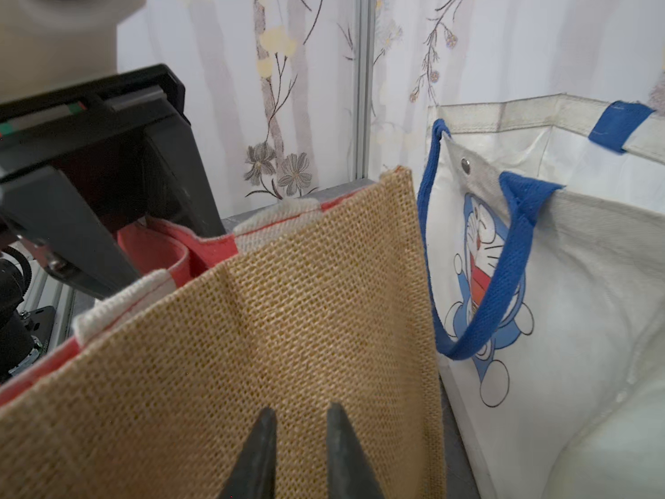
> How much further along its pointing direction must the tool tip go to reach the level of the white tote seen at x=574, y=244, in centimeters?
8.5 cm
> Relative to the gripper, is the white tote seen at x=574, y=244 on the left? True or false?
false
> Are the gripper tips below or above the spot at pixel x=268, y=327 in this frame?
below
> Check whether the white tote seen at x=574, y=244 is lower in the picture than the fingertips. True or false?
false
